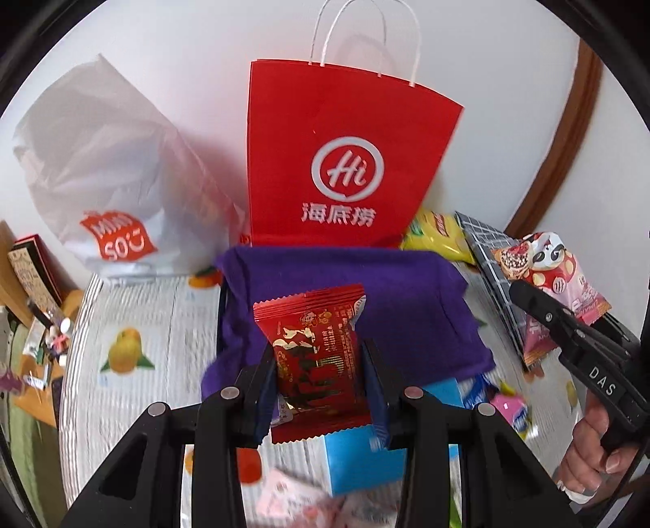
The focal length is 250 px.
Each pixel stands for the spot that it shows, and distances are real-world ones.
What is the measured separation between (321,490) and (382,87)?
1.315 ft

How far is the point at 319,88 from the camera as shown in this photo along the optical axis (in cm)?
18.4

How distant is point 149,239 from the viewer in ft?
0.771

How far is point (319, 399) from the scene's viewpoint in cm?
9.8

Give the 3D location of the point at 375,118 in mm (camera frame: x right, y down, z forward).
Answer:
(58, -170, 215)

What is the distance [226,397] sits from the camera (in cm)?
7.1

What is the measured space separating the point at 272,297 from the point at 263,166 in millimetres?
169

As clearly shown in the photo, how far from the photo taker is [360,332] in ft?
1.024

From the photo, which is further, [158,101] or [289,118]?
[158,101]

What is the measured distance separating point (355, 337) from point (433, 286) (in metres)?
0.313

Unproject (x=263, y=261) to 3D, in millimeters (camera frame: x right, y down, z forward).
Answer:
(-79, -29, 338)

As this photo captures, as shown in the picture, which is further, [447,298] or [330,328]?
[447,298]

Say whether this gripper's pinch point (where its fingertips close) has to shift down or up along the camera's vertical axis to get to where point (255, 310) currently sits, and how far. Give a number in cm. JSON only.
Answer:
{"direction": "up", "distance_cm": 2.1}

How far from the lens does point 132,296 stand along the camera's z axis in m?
0.287

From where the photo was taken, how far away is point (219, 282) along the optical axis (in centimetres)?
32.8

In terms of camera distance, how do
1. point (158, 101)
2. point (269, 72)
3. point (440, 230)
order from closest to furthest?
point (269, 72) → point (158, 101) → point (440, 230)

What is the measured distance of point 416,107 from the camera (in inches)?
7.95

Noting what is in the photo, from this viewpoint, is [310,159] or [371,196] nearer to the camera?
[310,159]

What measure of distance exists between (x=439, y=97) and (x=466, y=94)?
0.212m

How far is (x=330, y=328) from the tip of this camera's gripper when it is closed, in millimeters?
28

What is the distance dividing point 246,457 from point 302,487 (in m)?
0.065

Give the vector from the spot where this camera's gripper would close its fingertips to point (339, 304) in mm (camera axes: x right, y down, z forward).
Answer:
(9, -25, -14)

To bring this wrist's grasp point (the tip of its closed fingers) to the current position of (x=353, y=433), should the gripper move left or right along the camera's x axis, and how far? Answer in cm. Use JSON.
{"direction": "right", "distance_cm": 2.8}

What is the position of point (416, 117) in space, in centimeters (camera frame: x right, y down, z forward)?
(10.3, -17.8, 21.2)

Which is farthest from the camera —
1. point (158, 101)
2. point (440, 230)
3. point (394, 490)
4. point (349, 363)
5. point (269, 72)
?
point (440, 230)

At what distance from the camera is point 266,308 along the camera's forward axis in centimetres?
11.7

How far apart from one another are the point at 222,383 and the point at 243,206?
0.953ft
